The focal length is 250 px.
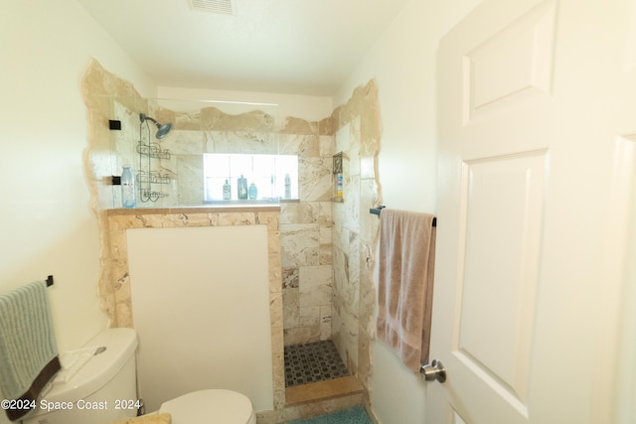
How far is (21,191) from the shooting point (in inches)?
37.1

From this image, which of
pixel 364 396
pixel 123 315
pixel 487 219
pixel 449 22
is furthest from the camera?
pixel 364 396

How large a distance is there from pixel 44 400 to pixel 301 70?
226 cm

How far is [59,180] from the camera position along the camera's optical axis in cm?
112

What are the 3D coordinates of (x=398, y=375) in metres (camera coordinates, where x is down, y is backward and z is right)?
(0.89, -1.39, 0.44)

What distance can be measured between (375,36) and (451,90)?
1.00m

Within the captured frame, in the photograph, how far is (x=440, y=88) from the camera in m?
0.84

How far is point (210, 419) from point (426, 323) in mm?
1148

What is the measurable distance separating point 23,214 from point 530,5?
5.49 feet

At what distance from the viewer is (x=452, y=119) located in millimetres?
783

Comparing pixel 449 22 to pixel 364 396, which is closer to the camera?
pixel 449 22

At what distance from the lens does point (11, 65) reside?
2.95ft

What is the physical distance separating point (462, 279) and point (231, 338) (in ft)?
4.83

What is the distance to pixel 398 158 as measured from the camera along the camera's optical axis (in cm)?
135

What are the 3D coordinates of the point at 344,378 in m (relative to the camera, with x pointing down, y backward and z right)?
(1.33, -2.02, 0.21)

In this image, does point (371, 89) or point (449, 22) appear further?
point (371, 89)

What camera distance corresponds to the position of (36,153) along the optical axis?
1.00m

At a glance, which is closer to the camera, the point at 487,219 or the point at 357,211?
the point at 487,219

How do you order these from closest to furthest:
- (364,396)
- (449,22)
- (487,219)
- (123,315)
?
(487,219) < (449,22) < (123,315) < (364,396)

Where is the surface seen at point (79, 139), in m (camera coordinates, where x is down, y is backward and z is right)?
(-0.36, -1.25, -1.17)

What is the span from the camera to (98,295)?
1381 mm

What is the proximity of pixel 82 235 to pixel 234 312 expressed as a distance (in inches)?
35.6

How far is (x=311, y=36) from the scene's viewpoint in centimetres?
152
